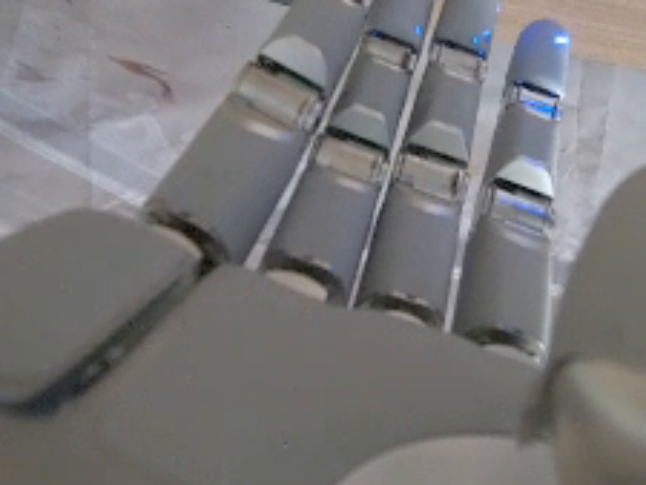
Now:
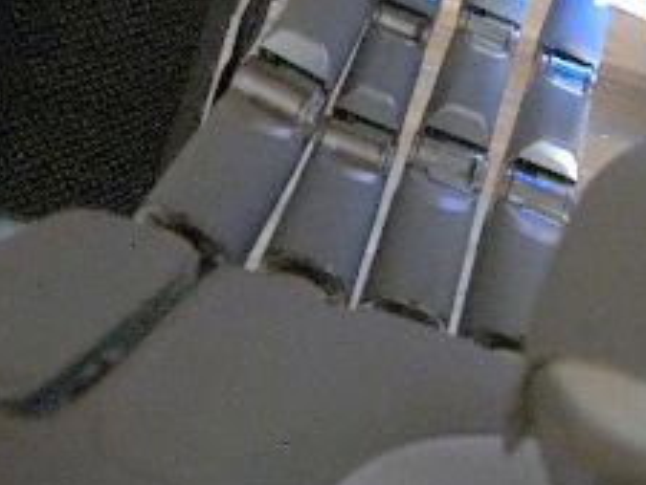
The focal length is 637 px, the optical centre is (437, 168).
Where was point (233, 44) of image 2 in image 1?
out of view
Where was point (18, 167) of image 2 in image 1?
out of view
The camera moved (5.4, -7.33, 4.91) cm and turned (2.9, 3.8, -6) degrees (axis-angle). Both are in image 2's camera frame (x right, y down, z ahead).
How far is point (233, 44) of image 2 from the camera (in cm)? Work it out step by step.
Same point in image 1: out of view, so can't triangulate
Depth by eye ~ 19.6 cm
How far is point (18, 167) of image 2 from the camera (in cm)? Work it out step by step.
Same point in image 1: out of view, so can't triangulate
Depth by eye ~ 14.1 cm
